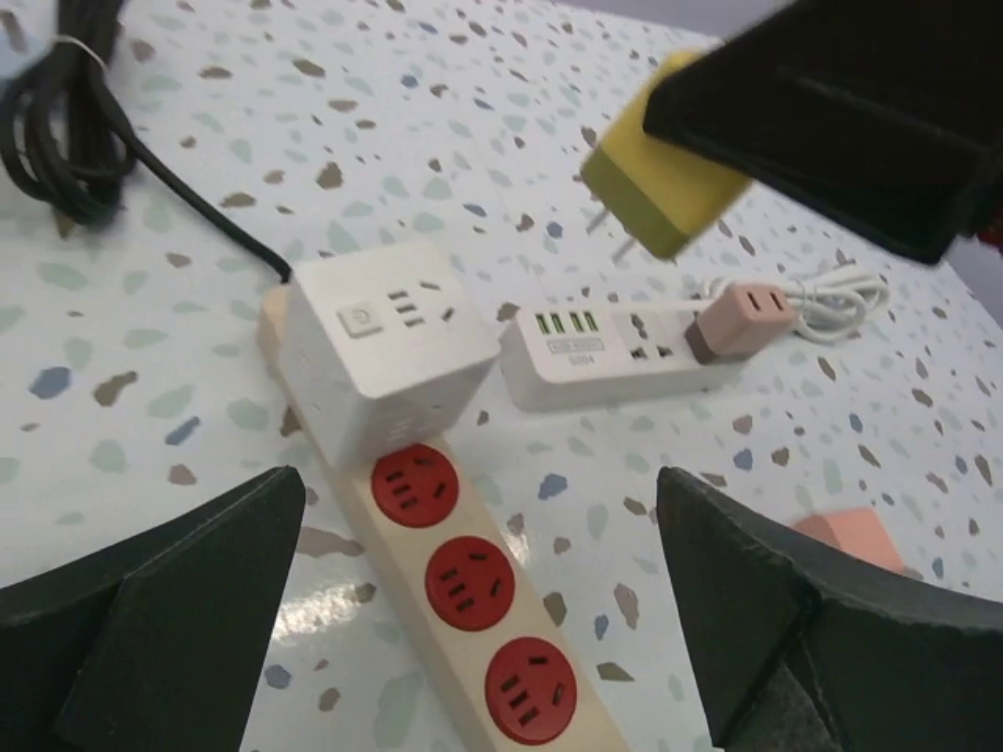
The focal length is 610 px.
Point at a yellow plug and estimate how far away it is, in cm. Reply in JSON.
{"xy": [663, 191], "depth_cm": 17.5}
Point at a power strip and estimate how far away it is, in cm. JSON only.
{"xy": [510, 682], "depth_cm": 22.3}
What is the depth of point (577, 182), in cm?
45.4
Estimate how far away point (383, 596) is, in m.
0.252
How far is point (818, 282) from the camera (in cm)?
43.9
